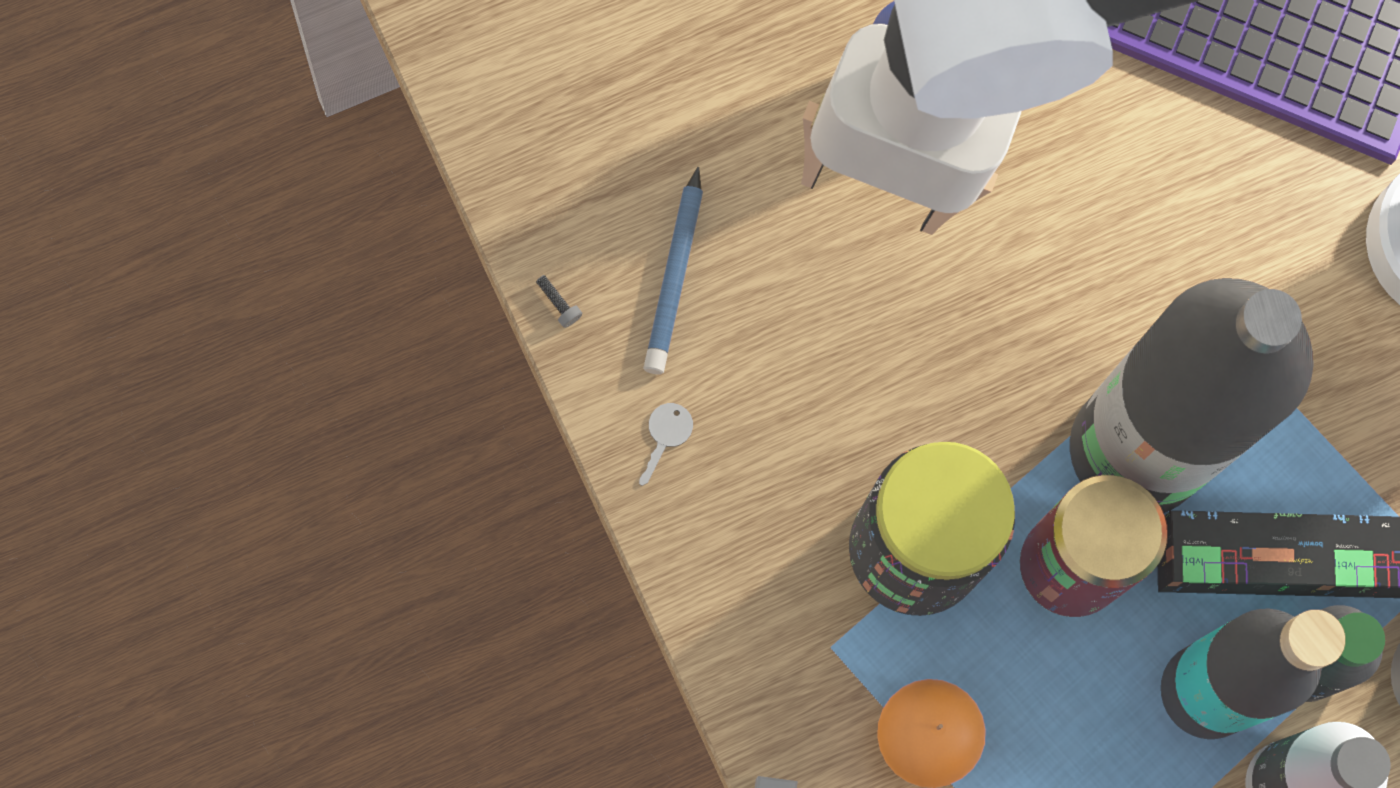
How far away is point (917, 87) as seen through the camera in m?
1.001

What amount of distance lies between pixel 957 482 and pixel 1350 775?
271 millimetres

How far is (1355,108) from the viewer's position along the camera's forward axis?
161.1 cm

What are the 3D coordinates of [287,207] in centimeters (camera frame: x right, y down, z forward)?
(-40.2, -18.2, 241.4)

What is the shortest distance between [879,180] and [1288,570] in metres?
0.475

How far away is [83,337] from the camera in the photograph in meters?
2.373

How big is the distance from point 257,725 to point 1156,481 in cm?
110.6

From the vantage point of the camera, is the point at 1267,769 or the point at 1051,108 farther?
the point at 1051,108

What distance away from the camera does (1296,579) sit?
4.950 feet

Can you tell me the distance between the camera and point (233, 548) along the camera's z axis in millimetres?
2332

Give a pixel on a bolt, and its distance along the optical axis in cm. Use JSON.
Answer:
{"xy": [559, 303], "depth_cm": 156.1}

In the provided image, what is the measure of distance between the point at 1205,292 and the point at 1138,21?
0.344m

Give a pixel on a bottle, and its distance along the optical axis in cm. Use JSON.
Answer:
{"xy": [1249, 671], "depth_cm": 137.0}

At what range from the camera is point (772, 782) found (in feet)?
4.865

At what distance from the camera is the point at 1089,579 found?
1.423 meters

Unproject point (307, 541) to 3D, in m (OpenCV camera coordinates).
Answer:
(-0.370, 0.139, 2.337)

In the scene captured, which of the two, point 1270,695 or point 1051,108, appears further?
point 1051,108

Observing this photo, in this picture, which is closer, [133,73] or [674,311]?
[674,311]

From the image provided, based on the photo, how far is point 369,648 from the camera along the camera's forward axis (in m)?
2.316
